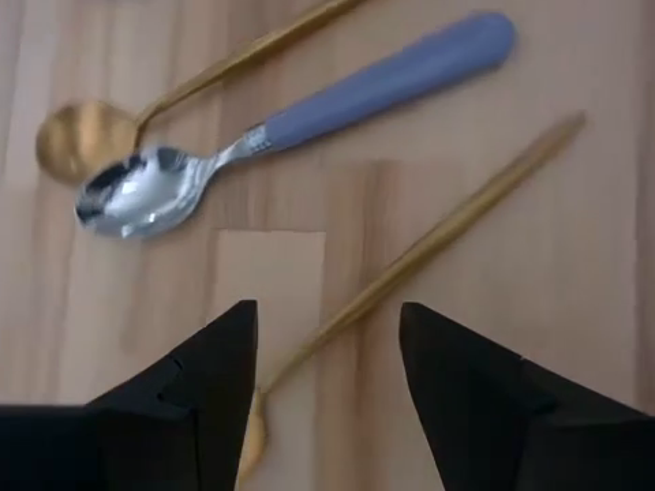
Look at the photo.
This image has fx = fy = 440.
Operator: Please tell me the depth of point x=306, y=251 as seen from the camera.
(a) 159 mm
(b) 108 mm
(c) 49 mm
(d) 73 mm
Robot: (a) 159 mm
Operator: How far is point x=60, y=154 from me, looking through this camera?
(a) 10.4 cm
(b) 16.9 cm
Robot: (b) 16.9 cm
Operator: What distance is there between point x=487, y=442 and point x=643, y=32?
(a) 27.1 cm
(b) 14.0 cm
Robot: (b) 14.0 cm
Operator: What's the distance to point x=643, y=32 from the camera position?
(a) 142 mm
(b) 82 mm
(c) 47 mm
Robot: (a) 142 mm
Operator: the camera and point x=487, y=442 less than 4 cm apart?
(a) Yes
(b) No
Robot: (b) No
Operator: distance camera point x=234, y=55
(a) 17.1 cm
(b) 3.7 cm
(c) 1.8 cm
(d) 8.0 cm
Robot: (a) 17.1 cm
